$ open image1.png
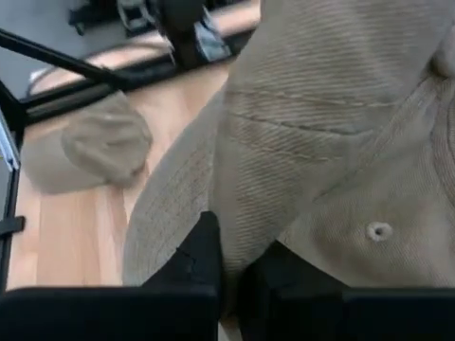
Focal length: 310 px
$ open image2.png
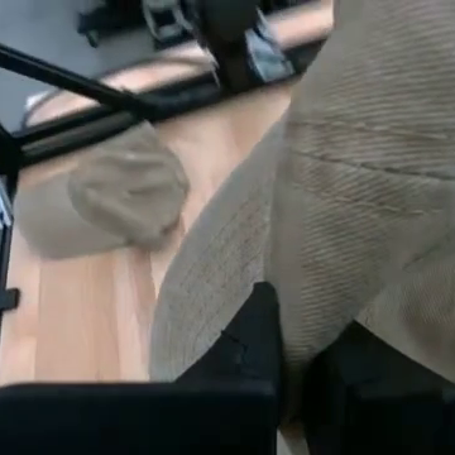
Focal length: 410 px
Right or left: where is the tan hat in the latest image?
left
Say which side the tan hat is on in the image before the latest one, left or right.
left
